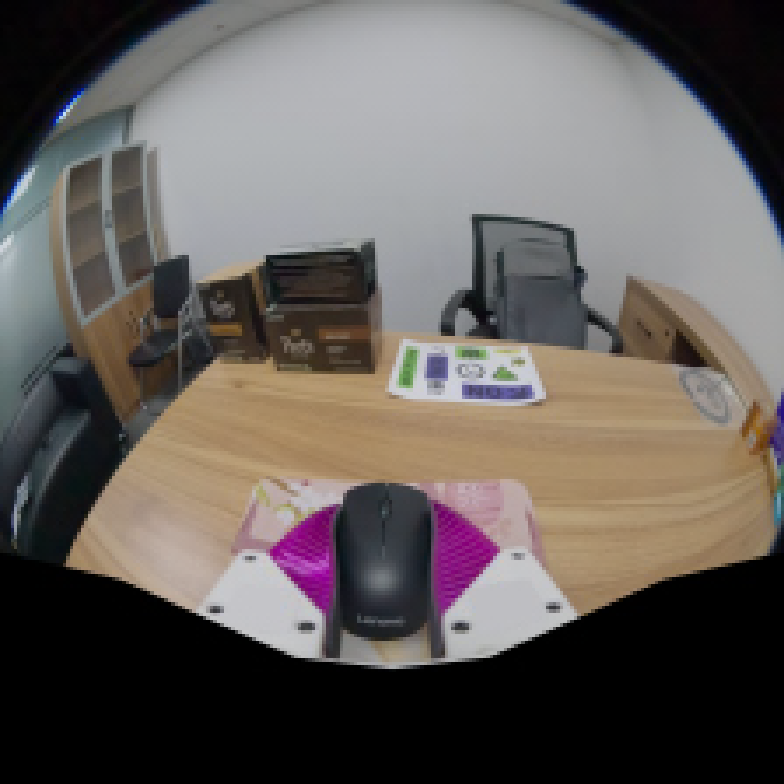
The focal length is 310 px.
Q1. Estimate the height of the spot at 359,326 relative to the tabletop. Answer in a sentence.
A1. Its height is 71 mm.

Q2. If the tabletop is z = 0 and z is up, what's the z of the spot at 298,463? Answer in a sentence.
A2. It's 0 mm up.

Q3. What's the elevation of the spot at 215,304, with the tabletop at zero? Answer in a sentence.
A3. It's 109 mm up.

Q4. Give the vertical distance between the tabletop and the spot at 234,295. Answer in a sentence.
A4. Its height is 119 mm.

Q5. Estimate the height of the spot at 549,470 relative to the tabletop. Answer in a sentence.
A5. It's 0 mm up.

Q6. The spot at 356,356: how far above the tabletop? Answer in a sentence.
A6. Its height is 27 mm.

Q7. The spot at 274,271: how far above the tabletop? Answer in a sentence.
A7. It's 148 mm up.

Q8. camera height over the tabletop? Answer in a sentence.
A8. It's 237 mm up.

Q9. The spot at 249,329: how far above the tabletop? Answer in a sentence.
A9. Its height is 61 mm.

